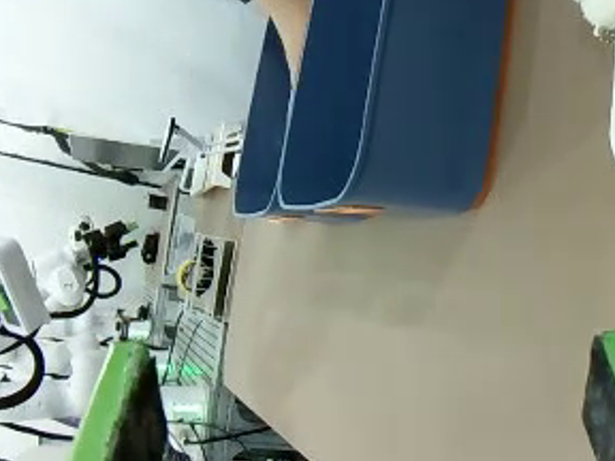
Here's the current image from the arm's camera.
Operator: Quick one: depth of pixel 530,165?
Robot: 0.460 m or so.
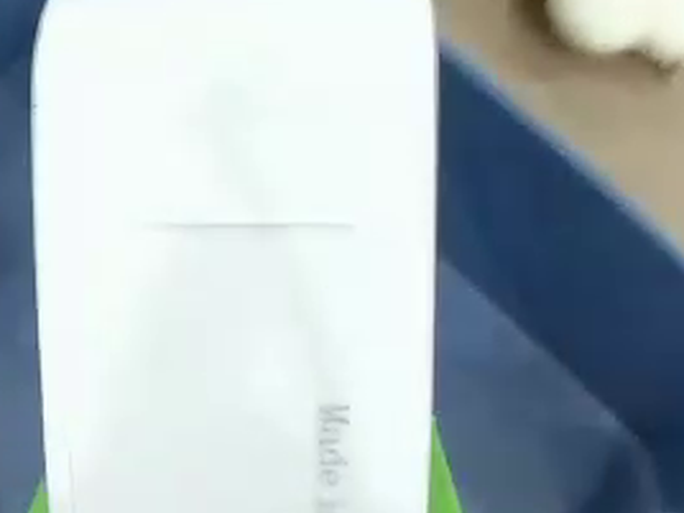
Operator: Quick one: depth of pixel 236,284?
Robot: 0.095 m or so.
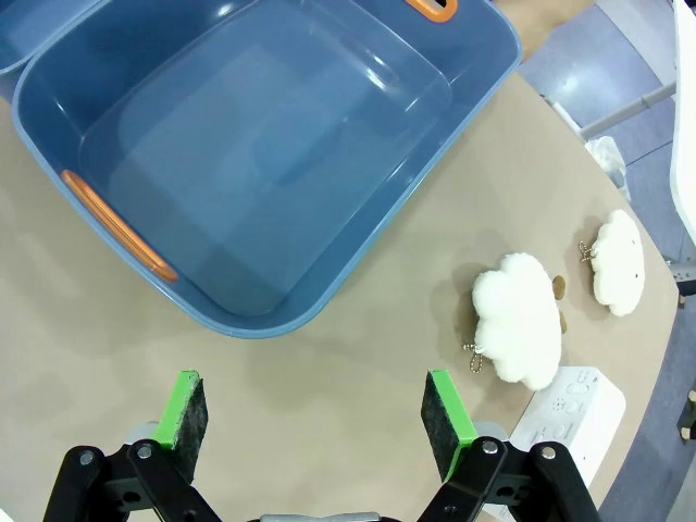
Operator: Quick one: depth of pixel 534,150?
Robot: 0.321 m or so.
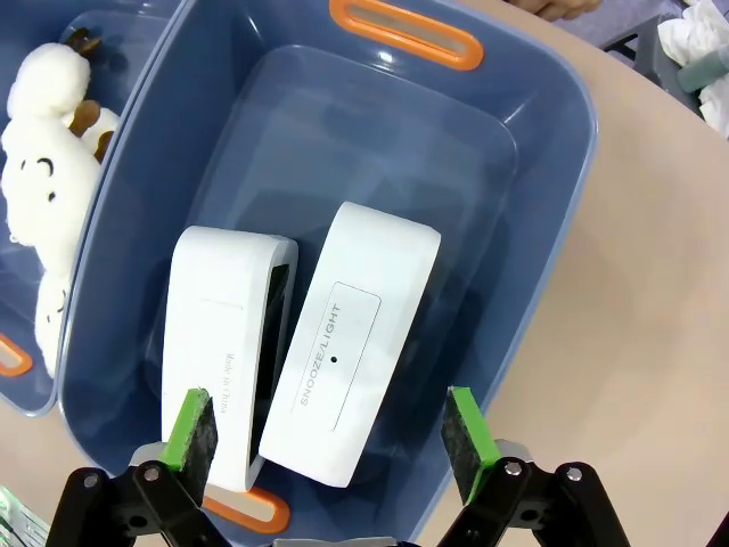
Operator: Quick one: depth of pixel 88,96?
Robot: 0.243 m or so.
